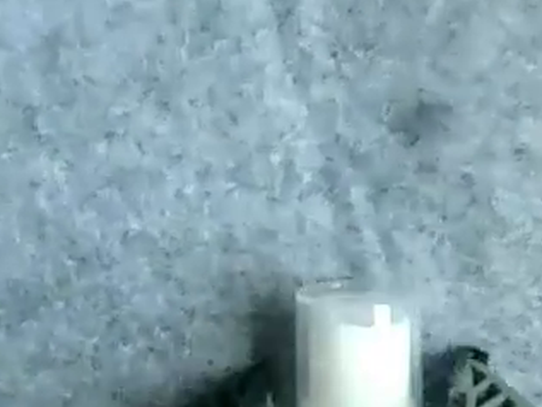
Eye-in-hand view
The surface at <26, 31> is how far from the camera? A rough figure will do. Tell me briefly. Somewhere near 99 mm.
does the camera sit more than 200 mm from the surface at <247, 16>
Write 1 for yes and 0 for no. 0
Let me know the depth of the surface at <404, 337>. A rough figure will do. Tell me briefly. The camera is 99 mm from the surface at <404, 337>.
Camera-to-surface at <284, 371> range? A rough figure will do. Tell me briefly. 109 mm.
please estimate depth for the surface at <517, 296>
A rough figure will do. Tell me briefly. Depth: 108 mm.
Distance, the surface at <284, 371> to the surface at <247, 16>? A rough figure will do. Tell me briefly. 49 mm or so.
